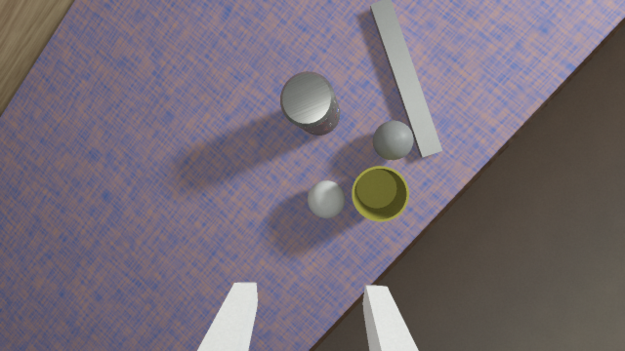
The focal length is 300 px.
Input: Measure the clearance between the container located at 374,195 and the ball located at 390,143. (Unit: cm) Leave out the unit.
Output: 1.2
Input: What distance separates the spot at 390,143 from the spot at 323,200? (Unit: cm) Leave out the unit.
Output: 12.0
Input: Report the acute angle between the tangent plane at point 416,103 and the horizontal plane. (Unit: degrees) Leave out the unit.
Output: 0
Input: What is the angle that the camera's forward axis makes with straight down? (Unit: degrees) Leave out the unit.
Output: 9
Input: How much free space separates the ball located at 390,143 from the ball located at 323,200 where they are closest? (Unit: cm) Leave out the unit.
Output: 7.3
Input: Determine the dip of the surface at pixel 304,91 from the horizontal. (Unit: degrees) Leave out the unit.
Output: 0
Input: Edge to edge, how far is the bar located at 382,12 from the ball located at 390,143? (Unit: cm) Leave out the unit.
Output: 0.8
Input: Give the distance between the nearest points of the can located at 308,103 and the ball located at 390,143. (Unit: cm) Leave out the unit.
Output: 5.7
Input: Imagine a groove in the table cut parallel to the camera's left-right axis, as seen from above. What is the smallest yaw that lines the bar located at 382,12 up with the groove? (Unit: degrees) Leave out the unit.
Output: 71
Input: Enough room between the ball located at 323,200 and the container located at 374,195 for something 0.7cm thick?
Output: yes
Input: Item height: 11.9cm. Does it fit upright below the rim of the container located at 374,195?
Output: no
